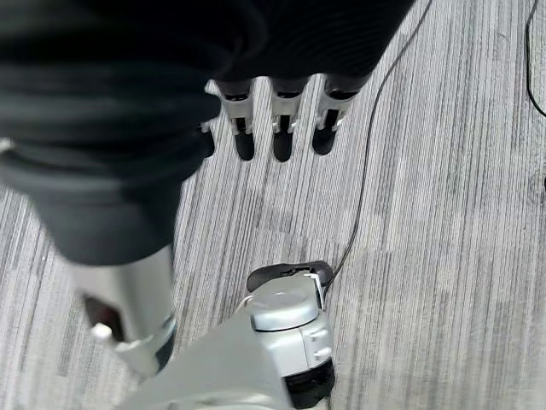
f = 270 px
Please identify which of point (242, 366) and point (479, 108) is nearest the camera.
Point (242, 366)
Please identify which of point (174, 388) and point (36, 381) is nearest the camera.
Point (174, 388)
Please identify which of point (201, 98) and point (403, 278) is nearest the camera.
Point (201, 98)
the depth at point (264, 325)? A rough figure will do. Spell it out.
Twenty-seven centimetres
